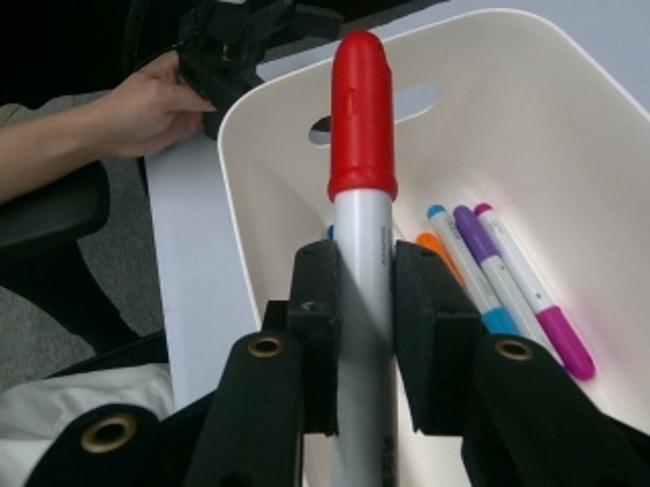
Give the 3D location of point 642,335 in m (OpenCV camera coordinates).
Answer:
(0.172, 0.050, 0.239)

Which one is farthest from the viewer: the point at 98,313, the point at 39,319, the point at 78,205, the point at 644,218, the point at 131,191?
the point at 131,191

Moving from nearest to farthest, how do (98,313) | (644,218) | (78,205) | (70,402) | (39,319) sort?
(644,218) → (78,205) → (70,402) → (98,313) → (39,319)

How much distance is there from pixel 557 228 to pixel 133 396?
0.371 metres

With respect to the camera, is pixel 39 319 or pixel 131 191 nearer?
pixel 39 319

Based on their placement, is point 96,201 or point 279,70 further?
point 279,70

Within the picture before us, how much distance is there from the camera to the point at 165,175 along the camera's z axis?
0.407 meters

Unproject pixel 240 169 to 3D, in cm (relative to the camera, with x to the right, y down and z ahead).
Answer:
(-4.5, -4.0, 23.8)

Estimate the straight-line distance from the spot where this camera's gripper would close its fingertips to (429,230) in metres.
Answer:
0.229

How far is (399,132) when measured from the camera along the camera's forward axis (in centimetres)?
29.3

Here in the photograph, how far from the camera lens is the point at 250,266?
18.7cm

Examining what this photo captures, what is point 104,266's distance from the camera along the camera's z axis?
1191 millimetres

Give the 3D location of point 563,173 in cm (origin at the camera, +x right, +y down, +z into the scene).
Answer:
(14.0, -4.1, 25.9)

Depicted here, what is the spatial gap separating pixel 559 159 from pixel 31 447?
0.424 m

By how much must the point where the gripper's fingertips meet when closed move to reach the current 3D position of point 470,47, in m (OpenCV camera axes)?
(0.075, -0.118, 0.137)

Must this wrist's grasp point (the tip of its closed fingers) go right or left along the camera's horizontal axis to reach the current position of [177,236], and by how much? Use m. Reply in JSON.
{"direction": "left", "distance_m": 0.133}

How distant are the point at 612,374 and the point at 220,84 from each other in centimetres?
31.5

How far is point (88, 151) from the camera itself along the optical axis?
0.361 m

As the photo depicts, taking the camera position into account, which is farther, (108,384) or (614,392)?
(108,384)

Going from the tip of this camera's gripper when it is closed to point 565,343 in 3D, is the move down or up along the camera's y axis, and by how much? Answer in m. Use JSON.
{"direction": "down", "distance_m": 0.055}

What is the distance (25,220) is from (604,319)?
43.3cm

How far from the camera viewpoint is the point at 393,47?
9.38 inches

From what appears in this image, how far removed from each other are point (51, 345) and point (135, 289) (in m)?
0.242

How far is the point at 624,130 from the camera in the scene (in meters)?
0.202

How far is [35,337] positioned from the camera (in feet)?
3.665

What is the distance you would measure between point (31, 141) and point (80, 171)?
4.6cm

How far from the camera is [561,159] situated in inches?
10.10
